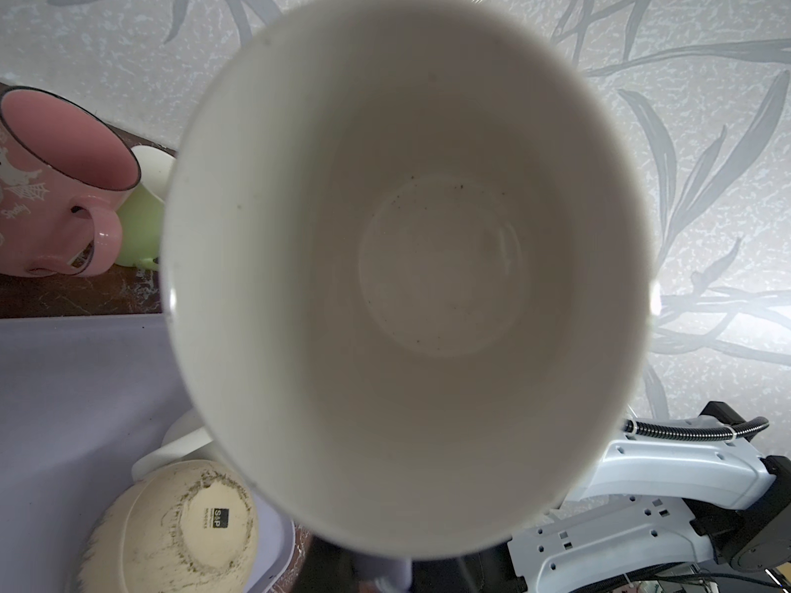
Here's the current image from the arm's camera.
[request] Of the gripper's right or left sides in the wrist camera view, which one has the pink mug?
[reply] Left.
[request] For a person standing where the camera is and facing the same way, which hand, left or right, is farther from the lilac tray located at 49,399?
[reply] Right.
